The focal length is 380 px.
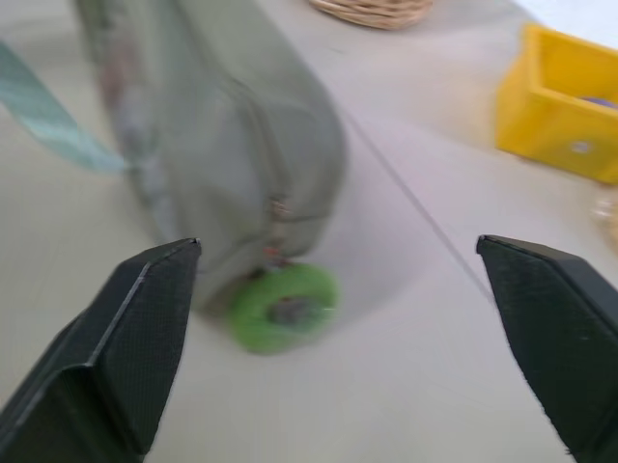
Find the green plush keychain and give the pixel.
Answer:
(283,307)

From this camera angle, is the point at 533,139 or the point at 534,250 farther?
the point at 533,139

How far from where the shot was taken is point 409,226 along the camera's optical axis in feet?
1.037

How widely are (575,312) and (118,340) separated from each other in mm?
77

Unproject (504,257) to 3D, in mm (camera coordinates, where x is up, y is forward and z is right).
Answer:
(-6, 89, 47)

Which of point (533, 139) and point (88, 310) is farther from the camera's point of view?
point (533, 139)

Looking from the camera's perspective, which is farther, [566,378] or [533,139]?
[533,139]

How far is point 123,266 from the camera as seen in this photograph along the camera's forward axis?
0.243 ft

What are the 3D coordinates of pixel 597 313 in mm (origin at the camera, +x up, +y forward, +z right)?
(-13, 62, 48)

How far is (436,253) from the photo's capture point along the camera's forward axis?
11.87 inches

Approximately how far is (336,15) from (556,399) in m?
0.480

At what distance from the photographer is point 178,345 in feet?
0.271

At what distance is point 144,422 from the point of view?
2.62 inches

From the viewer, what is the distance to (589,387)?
0.063 metres

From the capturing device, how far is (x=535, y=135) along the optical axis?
0.361 meters

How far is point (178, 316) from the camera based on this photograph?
84mm

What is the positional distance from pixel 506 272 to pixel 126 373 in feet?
0.267

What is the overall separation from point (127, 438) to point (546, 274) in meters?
0.082
